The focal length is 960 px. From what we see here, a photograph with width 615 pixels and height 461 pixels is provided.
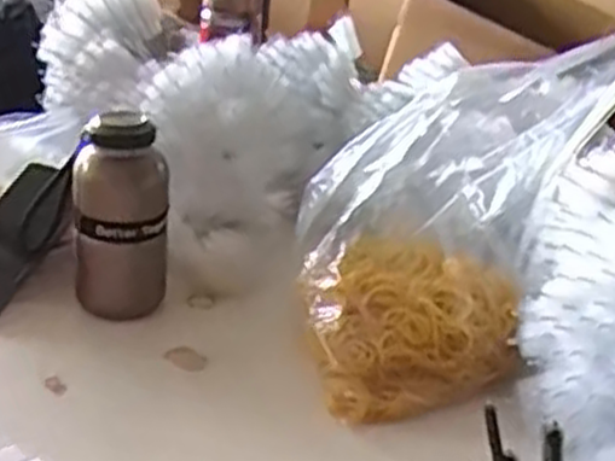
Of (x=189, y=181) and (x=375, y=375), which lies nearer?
(x=375, y=375)

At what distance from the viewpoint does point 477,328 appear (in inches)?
27.28

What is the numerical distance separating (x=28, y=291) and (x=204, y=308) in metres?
0.147

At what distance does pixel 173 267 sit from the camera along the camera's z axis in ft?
2.567

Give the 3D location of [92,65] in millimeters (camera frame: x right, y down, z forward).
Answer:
(-201, -155, 890)

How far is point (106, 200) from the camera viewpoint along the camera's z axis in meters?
0.729

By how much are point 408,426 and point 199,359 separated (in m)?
0.165

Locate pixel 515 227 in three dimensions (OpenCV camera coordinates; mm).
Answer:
(149, -2, 706)

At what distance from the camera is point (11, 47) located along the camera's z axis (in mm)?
1117

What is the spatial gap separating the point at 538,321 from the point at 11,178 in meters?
0.469

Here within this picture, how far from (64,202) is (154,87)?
138 mm

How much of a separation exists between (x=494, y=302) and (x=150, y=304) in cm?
27.5

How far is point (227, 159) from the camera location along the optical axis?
2.724ft

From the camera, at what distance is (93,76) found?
0.881 m

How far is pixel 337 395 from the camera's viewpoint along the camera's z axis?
0.676m

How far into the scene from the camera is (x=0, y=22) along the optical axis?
3.560ft

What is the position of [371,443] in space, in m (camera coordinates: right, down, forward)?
(0.043, 0.143, 0.653)

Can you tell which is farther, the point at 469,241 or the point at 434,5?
the point at 434,5

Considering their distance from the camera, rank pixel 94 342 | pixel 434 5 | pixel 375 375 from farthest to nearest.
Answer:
pixel 434 5 → pixel 94 342 → pixel 375 375

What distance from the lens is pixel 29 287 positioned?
0.783 meters

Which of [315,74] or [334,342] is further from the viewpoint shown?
[315,74]

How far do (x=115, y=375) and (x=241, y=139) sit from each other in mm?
236

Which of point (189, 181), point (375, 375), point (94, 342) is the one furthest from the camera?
point (189, 181)
